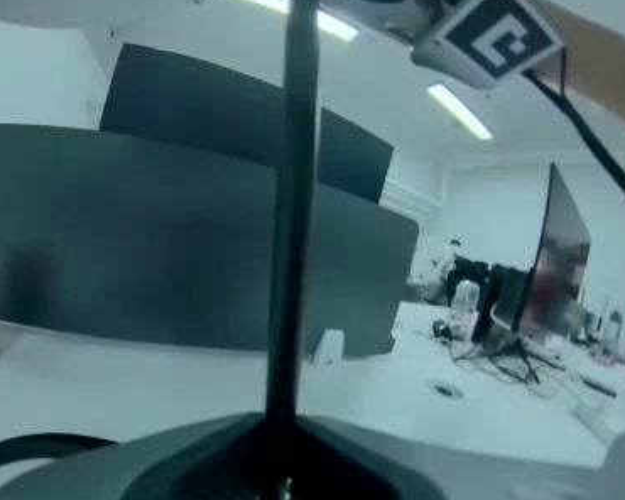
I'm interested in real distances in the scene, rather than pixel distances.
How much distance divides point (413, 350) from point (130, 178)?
624 millimetres

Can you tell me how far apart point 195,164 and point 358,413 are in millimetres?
353

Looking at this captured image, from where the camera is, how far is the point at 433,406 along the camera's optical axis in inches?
12.25

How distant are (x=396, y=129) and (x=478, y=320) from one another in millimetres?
3959

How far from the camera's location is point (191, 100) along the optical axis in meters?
0.399

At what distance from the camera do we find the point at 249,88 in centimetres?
44.6

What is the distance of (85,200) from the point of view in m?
0.224

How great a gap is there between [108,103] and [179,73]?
0.133 m

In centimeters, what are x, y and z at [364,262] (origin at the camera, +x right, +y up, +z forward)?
(8.0, -1.9, 39.7)

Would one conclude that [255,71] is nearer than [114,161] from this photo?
No

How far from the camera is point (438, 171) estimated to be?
4432mm

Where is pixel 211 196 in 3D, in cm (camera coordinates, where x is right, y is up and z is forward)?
(-11.8, 6.7, 29.1)

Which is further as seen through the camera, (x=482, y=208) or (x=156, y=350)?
(x=482, y=208)

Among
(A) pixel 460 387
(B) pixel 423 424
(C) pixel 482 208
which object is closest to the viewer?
(B) pixel 423 424

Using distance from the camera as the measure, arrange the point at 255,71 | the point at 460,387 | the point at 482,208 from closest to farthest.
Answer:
the point at 460,387
the point at 255,71
the point at 482,208

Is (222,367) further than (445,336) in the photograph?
No

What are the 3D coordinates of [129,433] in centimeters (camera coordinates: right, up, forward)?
(-14.5, -14.4, 13.7)

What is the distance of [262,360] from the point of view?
342mm

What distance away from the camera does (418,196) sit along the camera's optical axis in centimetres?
415.8

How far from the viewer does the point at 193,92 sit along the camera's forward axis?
397 millimetres

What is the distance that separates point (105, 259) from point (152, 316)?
0.305 ft

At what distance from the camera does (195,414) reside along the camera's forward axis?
18.9cm

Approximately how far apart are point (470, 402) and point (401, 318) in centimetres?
57.3
